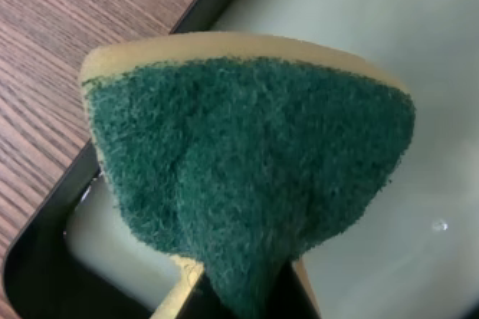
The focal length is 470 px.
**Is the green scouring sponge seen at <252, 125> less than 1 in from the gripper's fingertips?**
No.

